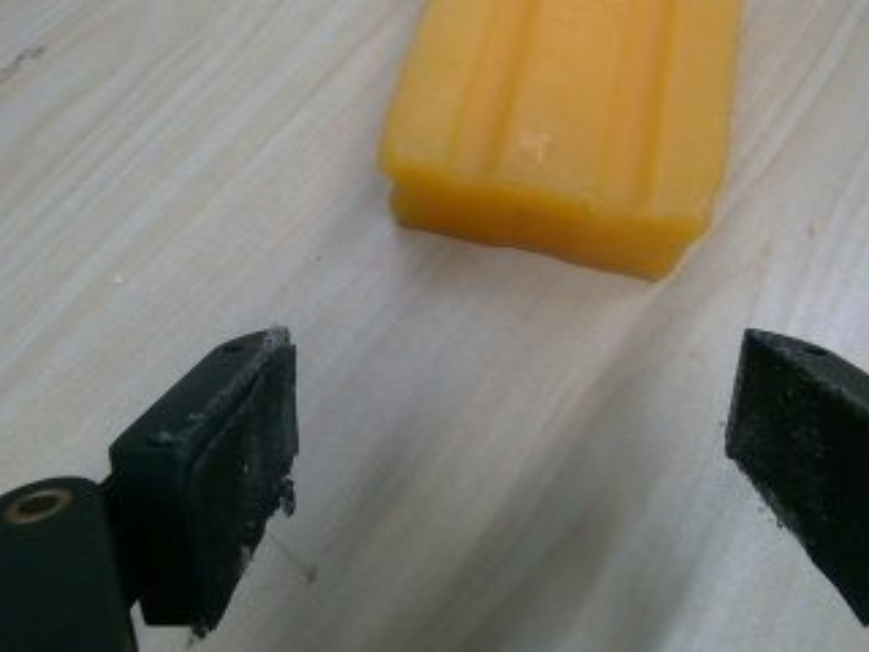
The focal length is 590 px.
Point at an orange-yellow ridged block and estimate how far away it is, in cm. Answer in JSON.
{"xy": [555, 142], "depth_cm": 12.2}
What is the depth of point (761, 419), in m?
0.09
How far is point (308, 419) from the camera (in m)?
0.14
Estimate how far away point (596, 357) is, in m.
0.14
